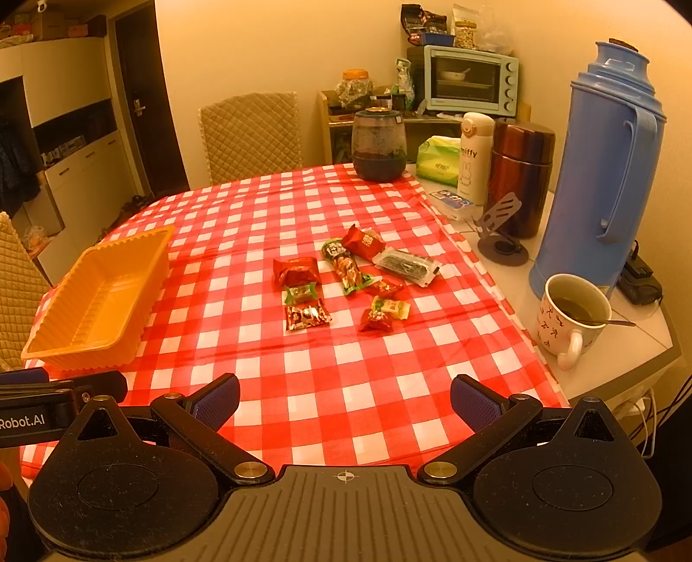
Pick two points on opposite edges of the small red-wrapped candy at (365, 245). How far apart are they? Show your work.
Real size ≈ 5.4 cm
Edges: (346, 234), (378, 253)
Size in pixels = √((378 − 346)² + (253 − 234)²) = 37 px
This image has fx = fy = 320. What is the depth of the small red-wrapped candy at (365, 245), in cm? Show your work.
Depth = focal length × real size / size in pixels = 320 × 5.4 / 37 = 46.7 cm
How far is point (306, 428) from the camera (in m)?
0.286
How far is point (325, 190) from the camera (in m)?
0.684
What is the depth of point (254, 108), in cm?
115.8
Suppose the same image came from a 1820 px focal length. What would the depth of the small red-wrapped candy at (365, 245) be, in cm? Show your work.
Depth = focal length × real size / size in pixels = 1820 × 5.4 / 37 = 265.6 cm
